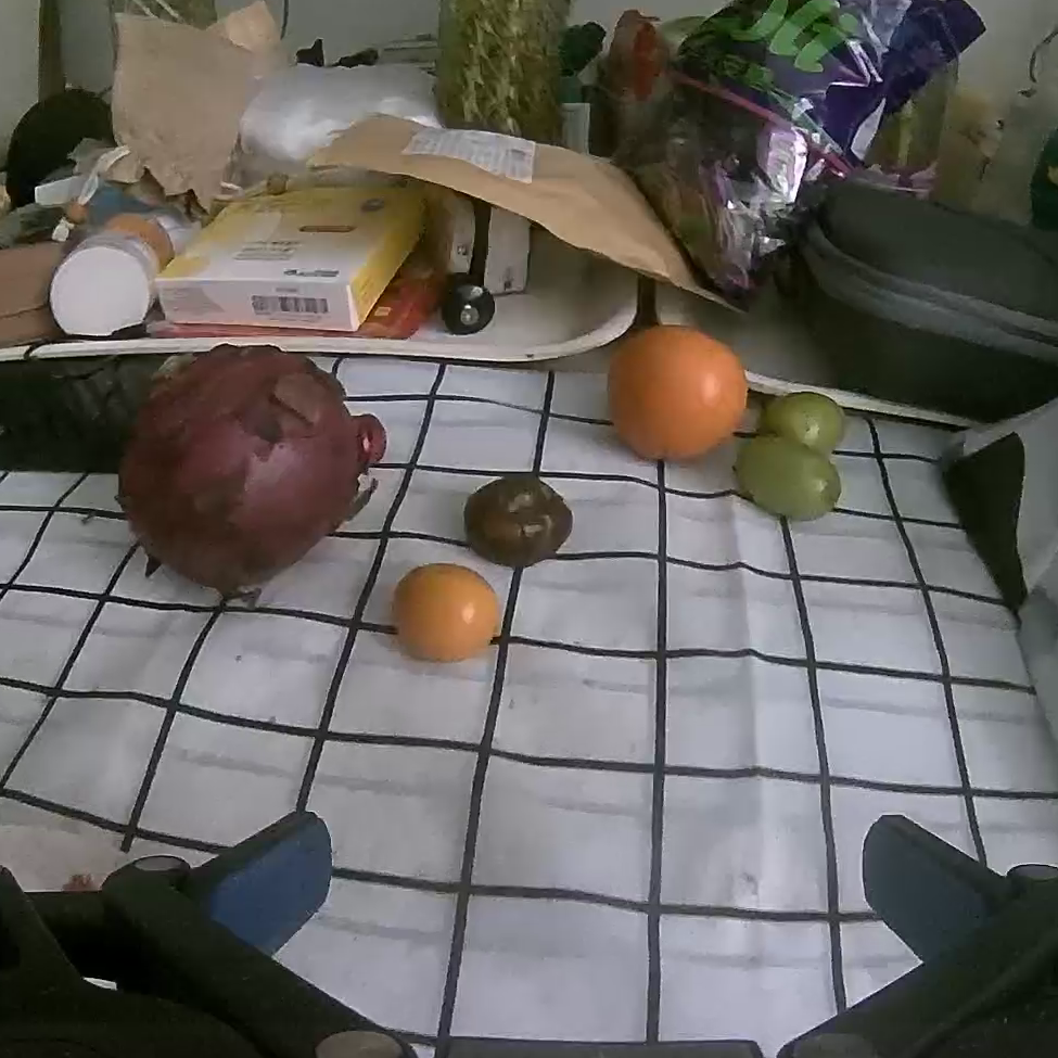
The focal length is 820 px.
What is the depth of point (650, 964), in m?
0.181
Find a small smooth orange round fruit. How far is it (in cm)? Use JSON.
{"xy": [678, 390], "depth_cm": 27.8}
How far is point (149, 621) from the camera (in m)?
0.236
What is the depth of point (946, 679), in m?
0.244
